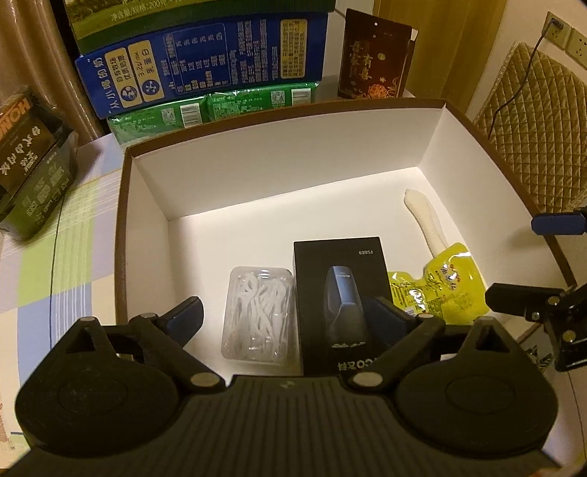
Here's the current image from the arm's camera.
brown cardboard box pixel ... (122, 234)
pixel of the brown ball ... No brown ball visible.
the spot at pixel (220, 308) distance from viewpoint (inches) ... 10
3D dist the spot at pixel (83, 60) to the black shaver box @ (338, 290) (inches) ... 14
